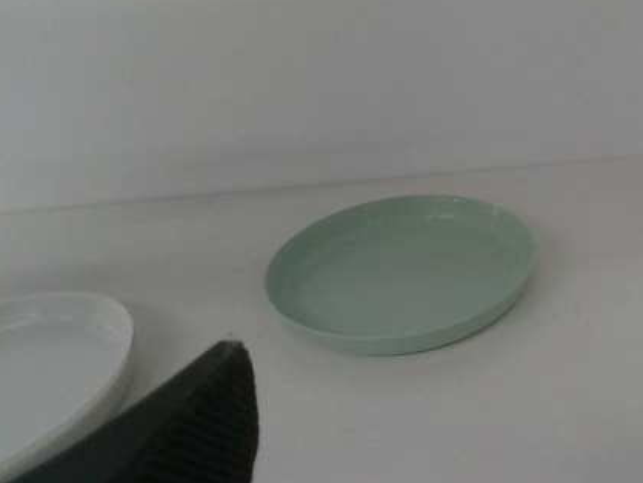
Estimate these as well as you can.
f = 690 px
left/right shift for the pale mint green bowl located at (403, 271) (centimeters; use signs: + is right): -2.4
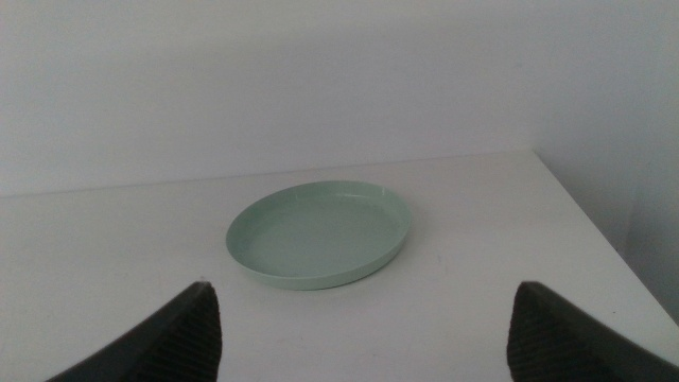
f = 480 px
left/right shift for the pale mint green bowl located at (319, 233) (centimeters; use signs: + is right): -2.6
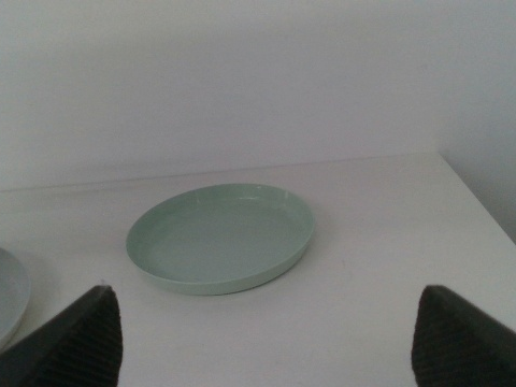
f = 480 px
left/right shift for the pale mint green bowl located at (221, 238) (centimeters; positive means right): -2.6
